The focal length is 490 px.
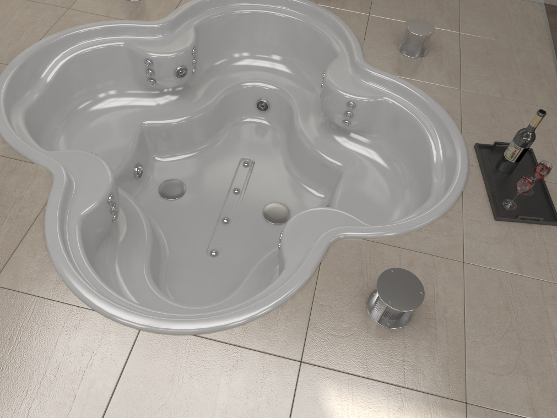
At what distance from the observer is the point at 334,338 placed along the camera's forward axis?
1530mm

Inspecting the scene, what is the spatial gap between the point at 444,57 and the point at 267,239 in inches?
51.3

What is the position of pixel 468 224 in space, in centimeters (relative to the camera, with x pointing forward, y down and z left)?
(185, 6, -72)

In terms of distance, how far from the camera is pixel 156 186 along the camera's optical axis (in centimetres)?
265

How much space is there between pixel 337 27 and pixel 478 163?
42.3 inches

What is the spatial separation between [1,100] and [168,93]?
87cm

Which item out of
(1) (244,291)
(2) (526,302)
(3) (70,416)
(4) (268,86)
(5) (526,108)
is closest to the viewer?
(3) (70,416)

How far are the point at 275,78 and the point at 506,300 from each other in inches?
72.1

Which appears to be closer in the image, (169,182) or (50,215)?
(50,215)

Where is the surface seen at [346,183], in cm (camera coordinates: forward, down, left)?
(245, -13, -34)

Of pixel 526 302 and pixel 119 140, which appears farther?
pixel 119 140

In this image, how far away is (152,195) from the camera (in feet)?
8.56

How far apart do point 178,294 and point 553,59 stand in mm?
2268

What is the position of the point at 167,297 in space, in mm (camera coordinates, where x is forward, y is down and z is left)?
(2007, 364, 457)

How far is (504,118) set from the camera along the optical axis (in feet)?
7.39

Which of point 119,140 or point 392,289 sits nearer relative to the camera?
point 392,289

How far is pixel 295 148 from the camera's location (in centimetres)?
273

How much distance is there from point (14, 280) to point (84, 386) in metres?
0.44

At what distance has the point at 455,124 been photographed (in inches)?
85.3

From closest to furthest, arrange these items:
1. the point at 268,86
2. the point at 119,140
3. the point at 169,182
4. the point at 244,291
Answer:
1. the point at 244,291
2. the point at 119,140
3. the point at 169,182
4. the point at 268,86

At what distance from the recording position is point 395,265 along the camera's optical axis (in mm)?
1713

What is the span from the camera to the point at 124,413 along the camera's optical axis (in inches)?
53.0

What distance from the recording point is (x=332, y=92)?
2382mm
